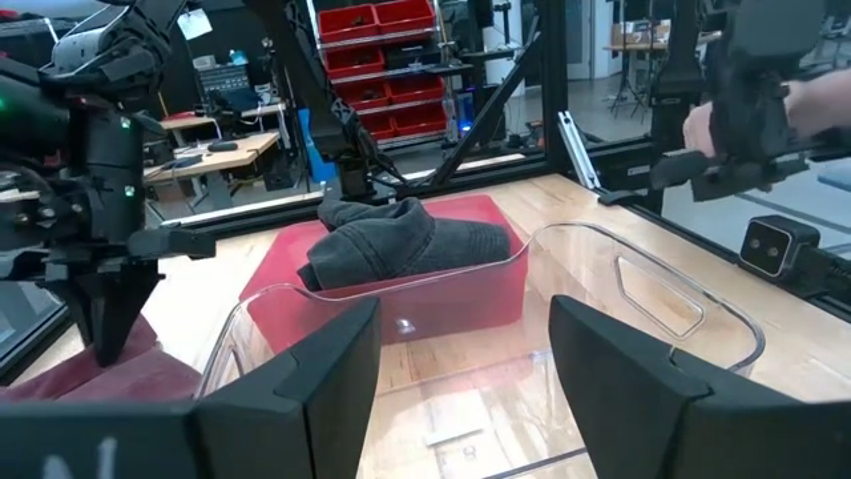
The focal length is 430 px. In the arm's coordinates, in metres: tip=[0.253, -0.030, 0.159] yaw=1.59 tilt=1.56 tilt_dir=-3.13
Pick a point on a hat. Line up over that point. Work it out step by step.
Hat: pixel (80, 379)
Spot straight below the gripper: below the image
Error right in the image ≈ -0.309 m
Error up in the image ≈ 0.184 m
Image right, in the arm's axes = (cos(yaw), sin(yaw)) = (cos(1.59), sin(1.59)) = (-0.019, 1.000)
Image up, in the arm's axes = (-sin(yaw), cos(yaw)) = (-1.000, -0.019)
Move = error right × image right + error up × image up = -0.309 × (-0.019, 1.000) + 0.184 × (-1.000, -0.019) = (-0.178, -0.312) m
Target = tip + move = (0.253, -0.030) + (-0.178, -0.312) = (0.075, -0.342) m
Length of the move = √((-0.178)² + (-0.312)²) = 0.359 m
Already lined up (within 0.02 m)? 0.359 ≥ 0.02, so no
